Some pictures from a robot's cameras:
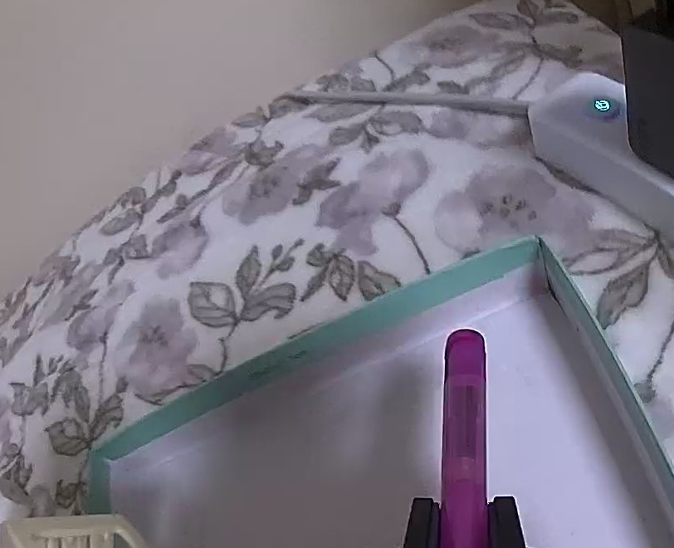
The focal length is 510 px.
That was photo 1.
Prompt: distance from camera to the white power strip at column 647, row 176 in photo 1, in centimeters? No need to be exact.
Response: 17 cm

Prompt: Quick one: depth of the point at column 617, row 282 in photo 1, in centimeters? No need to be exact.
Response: 18 cm

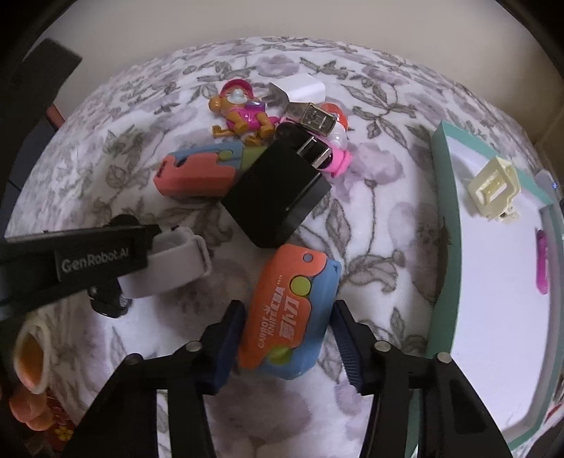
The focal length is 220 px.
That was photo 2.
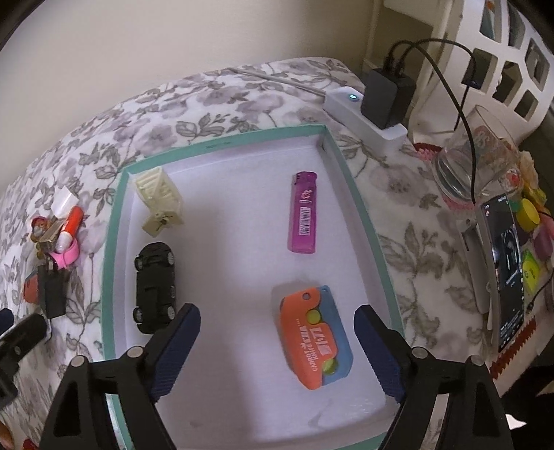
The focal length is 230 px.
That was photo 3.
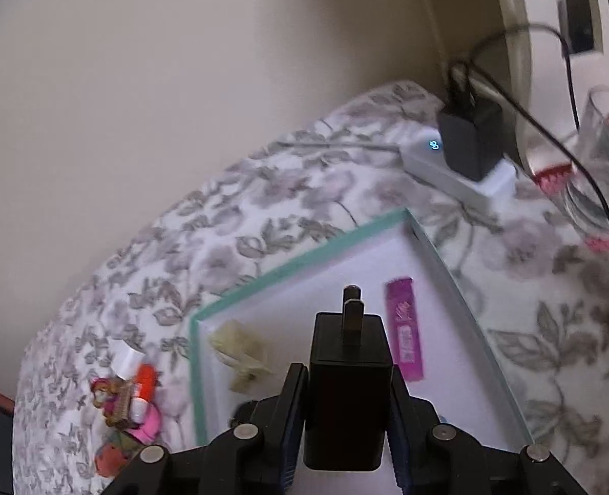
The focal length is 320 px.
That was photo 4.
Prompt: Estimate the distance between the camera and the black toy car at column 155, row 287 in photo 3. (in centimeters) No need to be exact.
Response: 15 cm

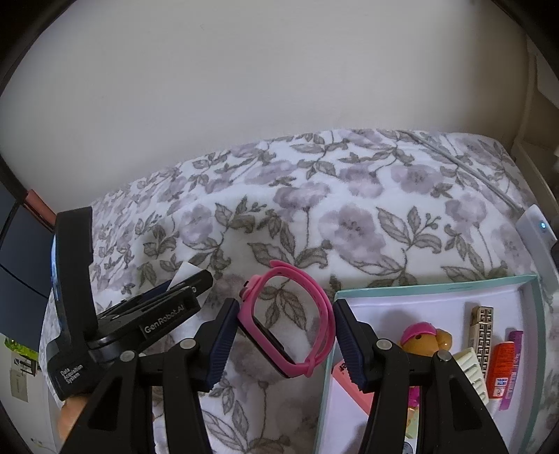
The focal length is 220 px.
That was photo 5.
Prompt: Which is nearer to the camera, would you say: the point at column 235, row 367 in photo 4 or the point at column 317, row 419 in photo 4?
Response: the point at column 317, row 419 in photo 4

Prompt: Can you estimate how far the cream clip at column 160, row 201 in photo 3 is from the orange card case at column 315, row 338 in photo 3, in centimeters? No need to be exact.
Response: 16 cm

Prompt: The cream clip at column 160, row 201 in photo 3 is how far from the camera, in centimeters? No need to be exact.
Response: 17 cm

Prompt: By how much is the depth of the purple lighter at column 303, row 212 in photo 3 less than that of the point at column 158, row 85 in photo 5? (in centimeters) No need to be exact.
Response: 10 cm

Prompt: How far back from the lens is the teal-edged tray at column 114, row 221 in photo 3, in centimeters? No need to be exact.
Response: 18 cm

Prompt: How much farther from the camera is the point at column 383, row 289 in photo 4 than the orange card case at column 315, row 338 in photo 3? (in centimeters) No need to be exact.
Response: 11 cm

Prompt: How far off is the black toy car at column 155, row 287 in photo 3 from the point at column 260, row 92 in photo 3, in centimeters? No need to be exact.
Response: 31 cm

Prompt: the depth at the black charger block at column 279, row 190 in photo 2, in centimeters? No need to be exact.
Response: 11 cm

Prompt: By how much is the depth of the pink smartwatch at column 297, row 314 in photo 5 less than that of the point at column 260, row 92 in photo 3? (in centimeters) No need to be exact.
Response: 11 cm

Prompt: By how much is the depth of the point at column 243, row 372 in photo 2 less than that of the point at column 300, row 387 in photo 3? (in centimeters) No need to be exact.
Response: 2 cm

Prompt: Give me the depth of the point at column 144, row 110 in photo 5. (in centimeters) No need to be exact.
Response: 33 cm

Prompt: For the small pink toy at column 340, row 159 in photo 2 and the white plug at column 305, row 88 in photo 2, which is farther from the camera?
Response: the white plug

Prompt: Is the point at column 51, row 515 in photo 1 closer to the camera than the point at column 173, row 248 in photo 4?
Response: yes

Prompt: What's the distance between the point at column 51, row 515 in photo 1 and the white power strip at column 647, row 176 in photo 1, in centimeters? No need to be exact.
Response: 37 cm

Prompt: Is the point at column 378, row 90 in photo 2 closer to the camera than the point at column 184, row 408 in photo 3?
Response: no

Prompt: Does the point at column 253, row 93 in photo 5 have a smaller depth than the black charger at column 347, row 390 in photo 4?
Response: no

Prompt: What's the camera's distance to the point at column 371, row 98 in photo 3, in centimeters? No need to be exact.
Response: 20 cm

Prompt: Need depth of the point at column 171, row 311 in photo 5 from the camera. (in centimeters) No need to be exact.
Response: 12 cm

